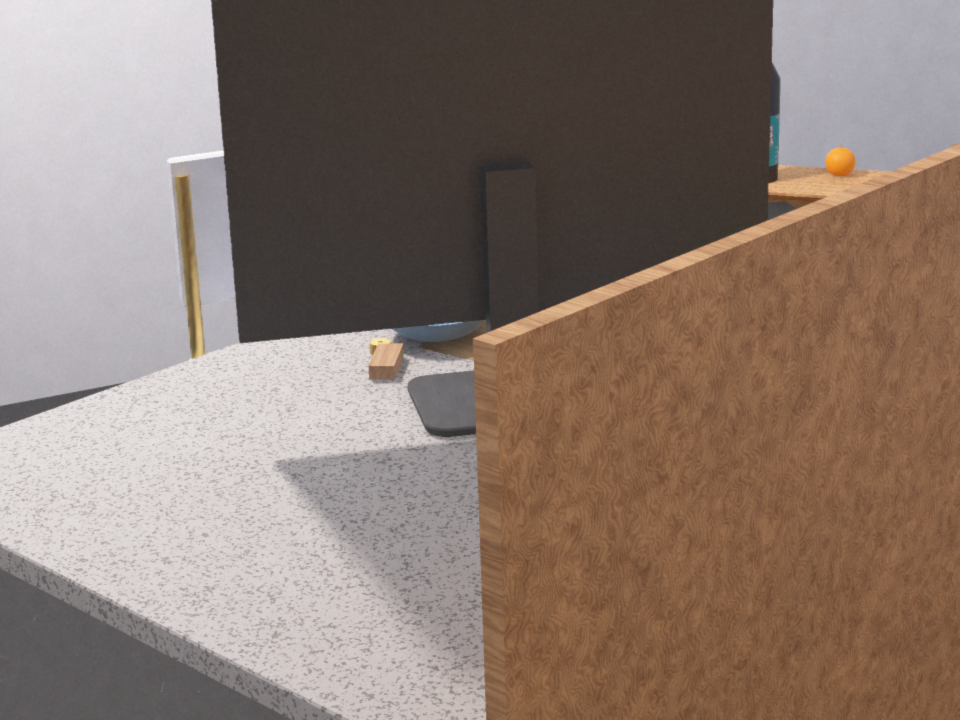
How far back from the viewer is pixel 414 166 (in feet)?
6.46

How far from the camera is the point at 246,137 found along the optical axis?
1.92m

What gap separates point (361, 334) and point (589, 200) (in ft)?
1.40

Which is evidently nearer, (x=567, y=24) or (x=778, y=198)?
(x=567, y=24)

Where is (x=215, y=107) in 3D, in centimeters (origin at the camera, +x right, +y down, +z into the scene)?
(-65.7, -62.7, 454.2)

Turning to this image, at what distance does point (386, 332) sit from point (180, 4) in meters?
2.33

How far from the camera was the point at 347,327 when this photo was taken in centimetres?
201.8

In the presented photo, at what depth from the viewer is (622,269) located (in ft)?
6.76

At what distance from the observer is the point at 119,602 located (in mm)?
1669

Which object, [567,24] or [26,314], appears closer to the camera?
[567,24]

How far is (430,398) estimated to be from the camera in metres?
2.08

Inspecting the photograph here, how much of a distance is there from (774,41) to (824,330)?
3.82 metres

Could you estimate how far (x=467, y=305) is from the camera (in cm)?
203.8

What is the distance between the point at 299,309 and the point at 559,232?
300 millimetres

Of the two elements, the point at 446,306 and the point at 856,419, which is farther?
the point at 446,306

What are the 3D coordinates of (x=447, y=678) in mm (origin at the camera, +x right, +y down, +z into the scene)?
(-27, 266, 1526)

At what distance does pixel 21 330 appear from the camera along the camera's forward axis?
14.776 ft
